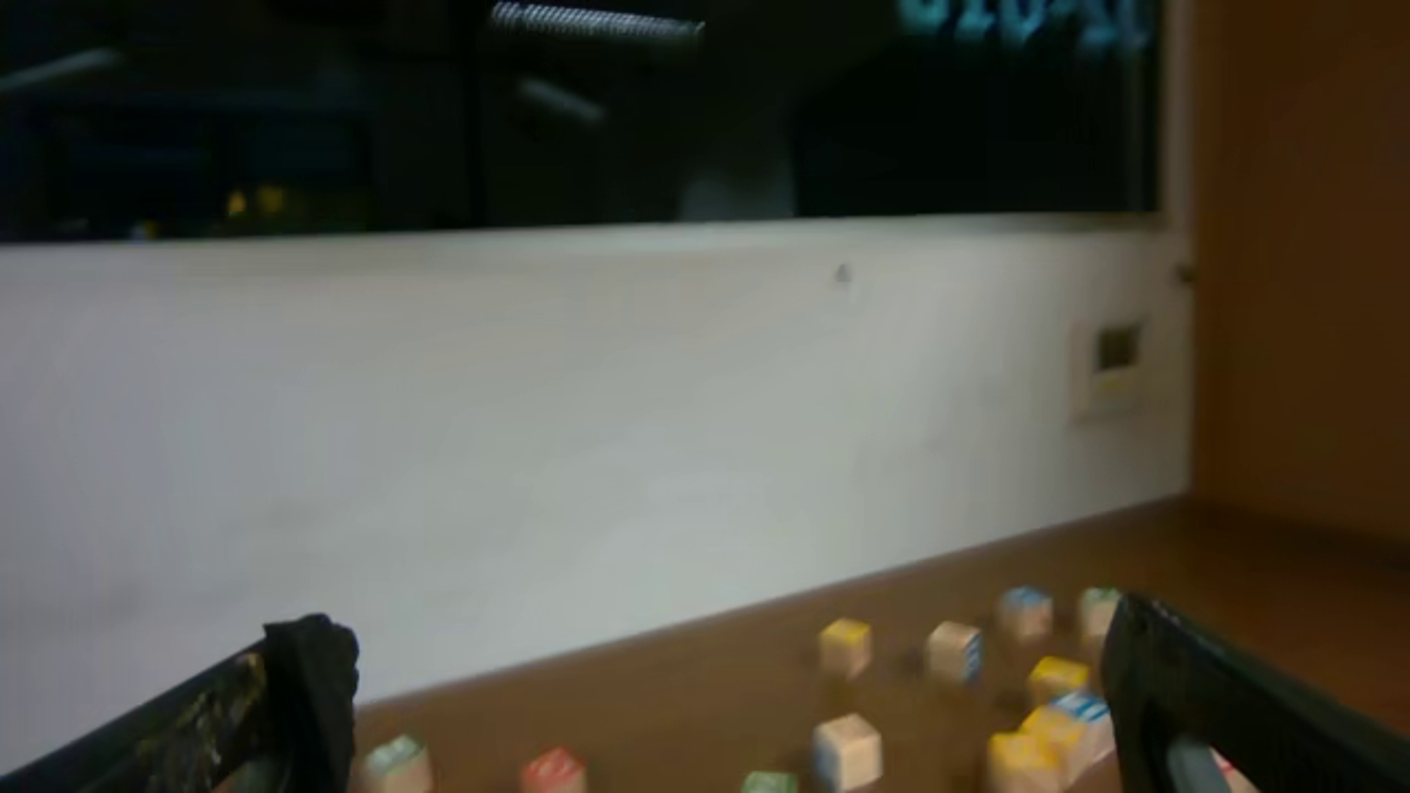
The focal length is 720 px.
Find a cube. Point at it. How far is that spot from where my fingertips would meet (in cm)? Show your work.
Where the fingertips would meet: pixel (698, 651), depth ≈ 9.5 cm
Cube: pixel (952, 646), depth ≈ 57.4 cm
Ahead = object depth - fingertip depth = 57.4 - 9.5 = 47.9 cm
Right of the fingertips ≈ 20.0 cm
Down from the fingertips ≈ 16.6 cm
Total distance = √(ahead² + right² + down²) = √(47.9² + 20.0² + 16.6²) = 54.5 cm
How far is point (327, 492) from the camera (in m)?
0.564
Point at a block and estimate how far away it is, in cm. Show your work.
Location: (844, 736)
Opposite edges: (814, 753), (880, 753)
Apparent size = 880 - 814 = 66 px
True size ≈ 4.2 cm
Depth = focal length × true size / apparent size = 720 × 4.2 / 66 = 45.8 cm
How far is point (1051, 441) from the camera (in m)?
0.903
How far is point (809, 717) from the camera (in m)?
0.539
